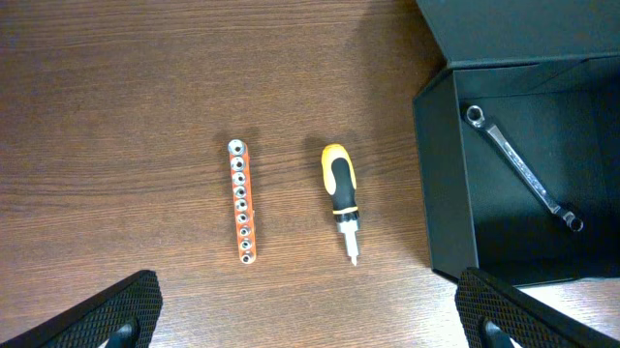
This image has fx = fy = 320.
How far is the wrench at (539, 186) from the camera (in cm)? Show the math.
True span ~ 16.9 cm
Endpoints: (467, 108), (580, 230)
Span in the image = sqrt((580 - 467)**2 + (230 - 108)**2) = 166 px
Depth = focal length * true span / span in the image = 320 * 16.9 / 166 = 32.6 cm
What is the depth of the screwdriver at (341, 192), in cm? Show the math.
True span ~ 12.1 cm
Endpoints: (333, 144), (353, 264)
Span in the image = sqrt((353 - 333)**2 + (264 - 144)**2) = 122 px
Depth = focal length * true span / span in the image = 320 * 12.1 / 122 = 31.7 cm
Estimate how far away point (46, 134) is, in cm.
31.8
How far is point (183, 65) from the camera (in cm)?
33.0
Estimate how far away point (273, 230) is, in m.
0.317
